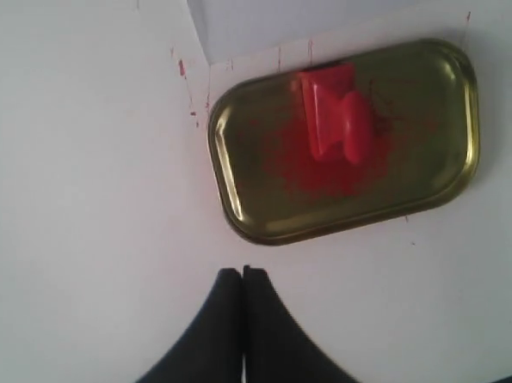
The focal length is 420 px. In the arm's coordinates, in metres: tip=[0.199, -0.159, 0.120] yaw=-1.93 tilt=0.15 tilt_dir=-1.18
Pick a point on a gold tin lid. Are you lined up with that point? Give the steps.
Gold tin lid: at (430, 180)
Going straight down, the gripper lands at: (216, 200)
Error right in the picture: about 0.112 m
Error up in the picture: about 0.009 m
Picture right, in the arm's axes = (cos(yaw), sin(yaw)) = (cos(-1.93), sin(-1.93)) = (-0.352, -0.936)
Picture up, in the arm's axes = (-sin(yaw), cos(yaw)) = (0.936, -0.352)
Move = error right * picture right + error up * picture up = 0.112 * (-0.352, -0.936) + 0.009 * (0.936, -0.352) = (-0.031, -0.108) m
Target = tip + move = (0.199, -0.159) + (-0.031, -0.108) = (0.168, -0.267) m
Length of the move = sqrt((-0.031)^2 + (-0.108)^2) = 0.112 m
Lined up (within 0.02 m)? 0.112 >= 0.02, so no
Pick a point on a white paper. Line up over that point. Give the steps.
White paper: at (288, 21)
Going straight down, the gripper lands at: (216, 200)
Error right in the picture: about 0.035 m
Error up in the picture: about 0.087 m
Picture right, in the arm's axes = (cos(yaw), sin(yaw)) = (cos(-1.93), sin(-1.93)) = (-0.352, -0.936)
Picture up, in the arm's axes = (-sin(yaw), cos(yaw)) = (0.936, -0.352)
Move = error right * picture right + error up * picture up = 0.035 * (-0.352, -0.936) + 0.087 * (0.936, -0.352) = (0.069, -0.063) m
Target = tip + move = (0.199, -0.159) + (0.069, -0.063) = (0.268, -0.222) m
Length of the move = sqrt(0.069^2 + (-0.063)^2) = 0.093 m
Lined up before moving (within 0.02 m)? 0.093 >= 0.02, so no
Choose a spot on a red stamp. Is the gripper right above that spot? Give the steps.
Red stamp: at (333, 114)
Going straight down, the gripper lands at: (216, 200)
Error right in the picture: about 0.050 m
Error up in the picture: about 0.046 m
Picture right, in the arm's axes = (cos(yaw), sin(yaw)) = (cos(-1.93), sin(-1.93)) = (-0.352, -0.936)
Picture up, in the arm's axes = (-sin(yaw), cos(yaw)) = (0.936, -0.352)
Move = error right * picture right + error up * picture up = 0.050 * (-0.352, -0.936) + 0.046 * (0.936, -0.352) = (0.025, -0.063) m
Target = tip + move = (0.199, -0.159) + (0.025, -0.063) = (0.224, -0.222) m
Length of the move = sqrt(0.025^2 + (-0.063)^2) = 0.068 m
Lined up (within 0.02 m)? 0.068 >= 0.02, so no
